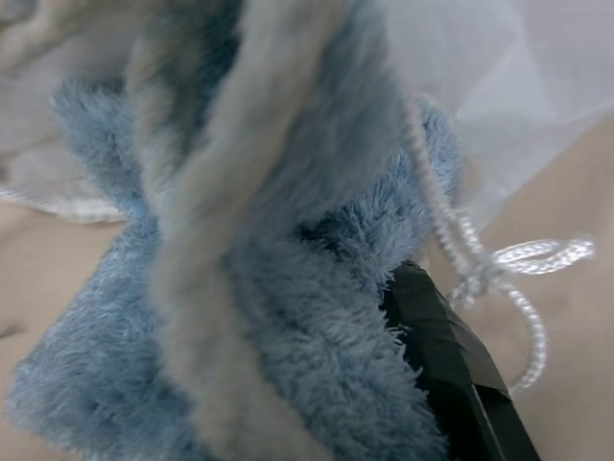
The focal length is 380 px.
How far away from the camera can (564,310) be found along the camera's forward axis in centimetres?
9.8

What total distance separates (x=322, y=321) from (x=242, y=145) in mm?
33

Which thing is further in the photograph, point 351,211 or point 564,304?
point 564,304

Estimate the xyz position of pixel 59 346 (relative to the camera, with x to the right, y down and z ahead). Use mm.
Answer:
(-42, 20, 65)

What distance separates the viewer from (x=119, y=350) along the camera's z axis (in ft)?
0.206

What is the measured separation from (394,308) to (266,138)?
0.121 feet

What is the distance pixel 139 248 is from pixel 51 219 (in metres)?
0.077

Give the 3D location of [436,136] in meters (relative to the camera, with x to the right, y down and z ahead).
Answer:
(0.031, -0.022, 0.088)

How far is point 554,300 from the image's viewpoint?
9.9 cm

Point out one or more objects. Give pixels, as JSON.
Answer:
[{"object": "white cord", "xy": [499, 279]}]

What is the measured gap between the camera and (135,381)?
0.199ft

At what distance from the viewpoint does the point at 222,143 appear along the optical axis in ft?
0.215

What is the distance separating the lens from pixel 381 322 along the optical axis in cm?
6.1

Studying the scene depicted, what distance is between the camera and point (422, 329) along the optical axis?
0.061m

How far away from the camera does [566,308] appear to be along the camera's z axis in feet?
0.324

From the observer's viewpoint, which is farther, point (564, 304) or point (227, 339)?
point (564, 304)

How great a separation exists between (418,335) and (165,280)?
4.2 centimetres
